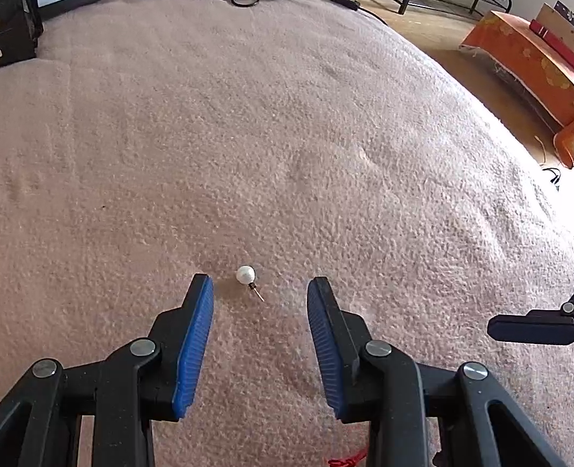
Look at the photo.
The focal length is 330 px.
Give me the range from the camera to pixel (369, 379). 74 millimeters
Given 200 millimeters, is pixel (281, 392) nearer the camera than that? yes
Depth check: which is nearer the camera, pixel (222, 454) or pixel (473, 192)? pixel (222, 454)
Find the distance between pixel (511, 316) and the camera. 146 millimeters
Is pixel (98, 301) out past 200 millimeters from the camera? no
